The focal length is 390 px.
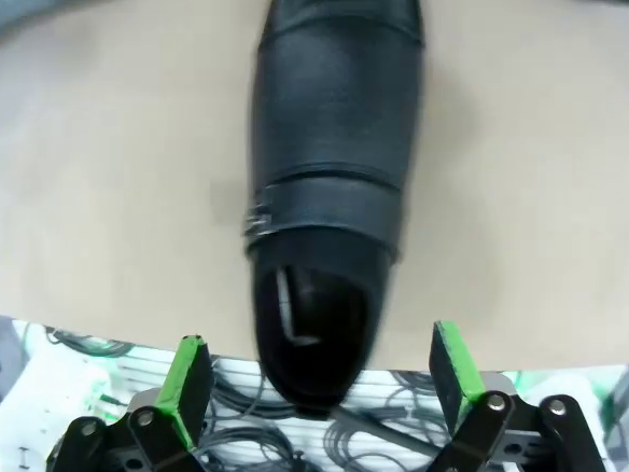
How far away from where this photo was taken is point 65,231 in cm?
28.5

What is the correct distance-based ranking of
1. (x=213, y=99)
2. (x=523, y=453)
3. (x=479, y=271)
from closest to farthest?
(x=523, y=453), (x=213, y=99), (x=479, y=271)

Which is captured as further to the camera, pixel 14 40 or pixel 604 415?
pixel 604 415

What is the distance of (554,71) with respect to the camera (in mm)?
191

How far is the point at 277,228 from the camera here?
16.9 centimetres

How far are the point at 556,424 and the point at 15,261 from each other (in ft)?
1.416

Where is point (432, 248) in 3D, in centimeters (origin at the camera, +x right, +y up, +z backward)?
(8.0, -0.8, -25.6)

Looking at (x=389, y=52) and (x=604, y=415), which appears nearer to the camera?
(x=389, y=52)

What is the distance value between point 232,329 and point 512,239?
22.6 cm

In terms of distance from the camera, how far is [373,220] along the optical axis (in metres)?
0.160

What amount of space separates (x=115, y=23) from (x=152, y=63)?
0.041 m

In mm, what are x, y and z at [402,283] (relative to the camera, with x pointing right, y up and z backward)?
(62, -34, -272)

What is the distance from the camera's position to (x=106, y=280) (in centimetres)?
30.4

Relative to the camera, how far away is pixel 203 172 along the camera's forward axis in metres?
0.250

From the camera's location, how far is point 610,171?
21.2cm

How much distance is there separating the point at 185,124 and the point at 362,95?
0.124m

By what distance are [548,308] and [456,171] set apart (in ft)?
0.467

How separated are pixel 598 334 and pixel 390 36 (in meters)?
0.301

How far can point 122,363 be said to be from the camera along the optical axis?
0.567 meters

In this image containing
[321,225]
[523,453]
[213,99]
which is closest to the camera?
[523,453]

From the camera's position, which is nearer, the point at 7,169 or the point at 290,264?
the point at 290,264

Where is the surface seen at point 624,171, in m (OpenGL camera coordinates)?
(0.216, 0.047, -0.210)

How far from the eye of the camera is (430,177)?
0.766ft
